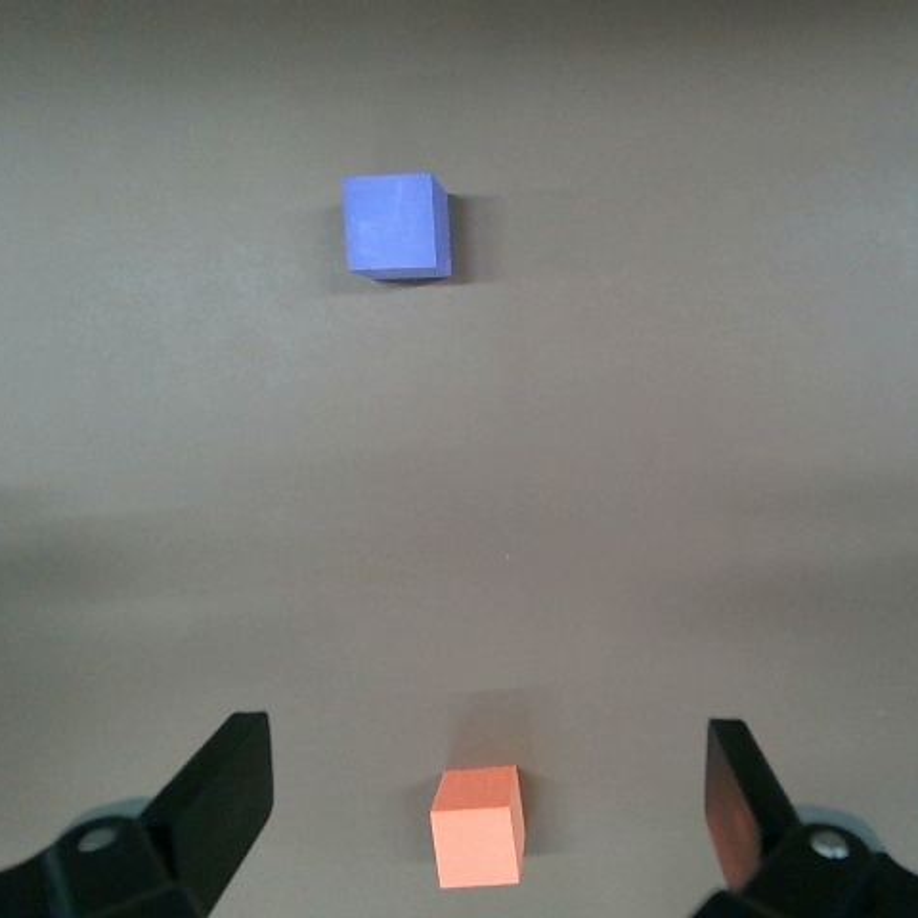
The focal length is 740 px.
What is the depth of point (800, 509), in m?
0.560
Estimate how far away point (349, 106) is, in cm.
53.2
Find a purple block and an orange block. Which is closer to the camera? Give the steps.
Purple block: pixel (394, 222), depth ≈ 48.2 cm
Orange block: pixel (479, 829), depth ≈ 54.4 cm
Compare the depths: 48.2 < 54.4
Closer to the camera: purple block
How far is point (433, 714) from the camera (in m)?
0.594
